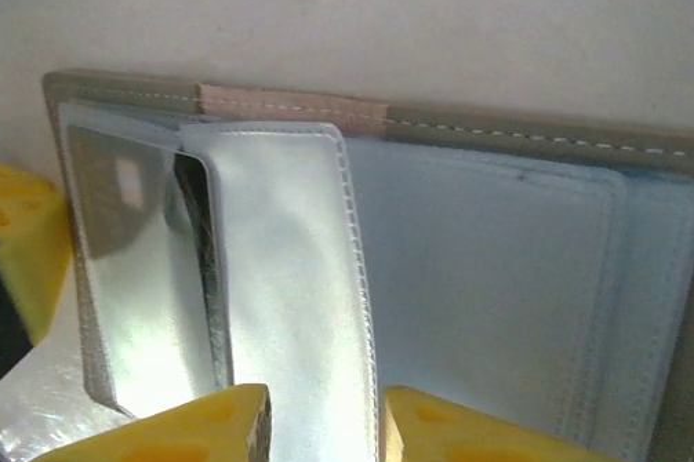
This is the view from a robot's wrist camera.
Operator: How should the gripper move sideways to get away from the dark card located at (x=199, y=213): to the left or to the right?
Robot: Right
Operator: Horizontally, is the gripper on the left of the holder located at (x=541, y=127)?
Robot: Yes
Operator: Judging by the image, which way, down or up, should the holder located at (x=541, y=127) go to reach the dark card located at (x=199, y=213)?
Robot: Down
